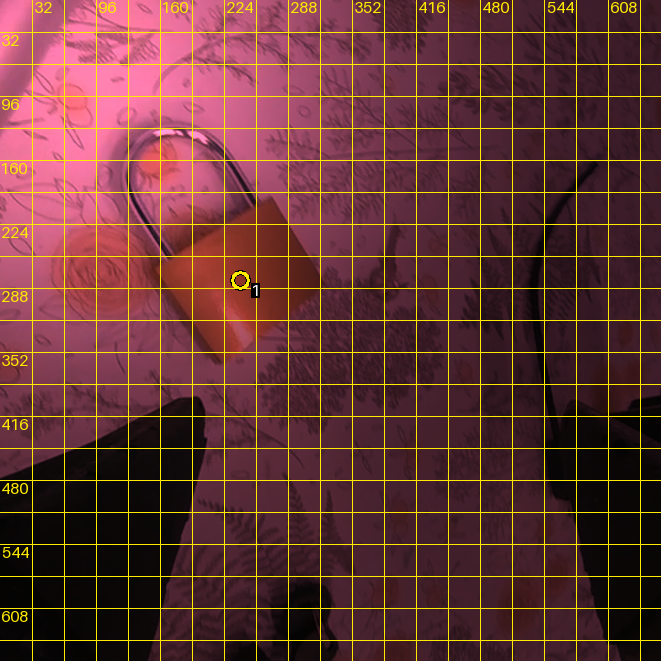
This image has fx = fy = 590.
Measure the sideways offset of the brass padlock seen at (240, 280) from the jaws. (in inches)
About 2.4 in to the left.
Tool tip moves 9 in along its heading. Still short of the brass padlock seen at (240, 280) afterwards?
No.
